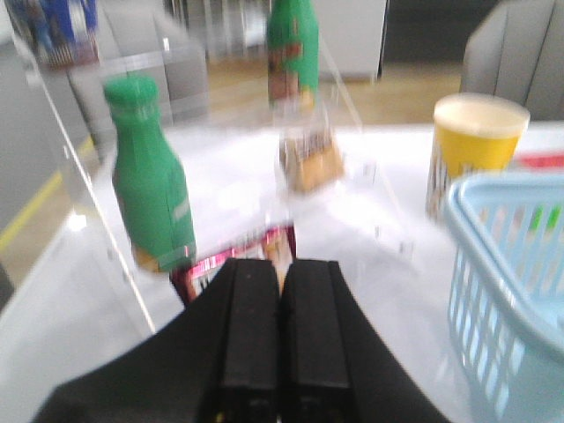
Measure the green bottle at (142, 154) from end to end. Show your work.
Physical size ≈ 18.9 cm
Opposite edges: (123, 77), (171, 269)
Size in the image = √((171 - 123)² + (269 - 77)²) = 198 px
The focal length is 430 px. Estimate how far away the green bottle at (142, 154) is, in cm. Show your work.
Distance = focal length · physical size / size in the image = 430 · 18.9 / 198 = 41.0 cm
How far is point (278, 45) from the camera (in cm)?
51.9
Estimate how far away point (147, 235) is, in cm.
41.6
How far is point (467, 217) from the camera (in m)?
0.384
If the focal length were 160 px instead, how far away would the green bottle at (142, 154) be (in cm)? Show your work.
Distance = focal length · physical size / size in the image = 160 · 18.9 / 198 = 15.3 cm
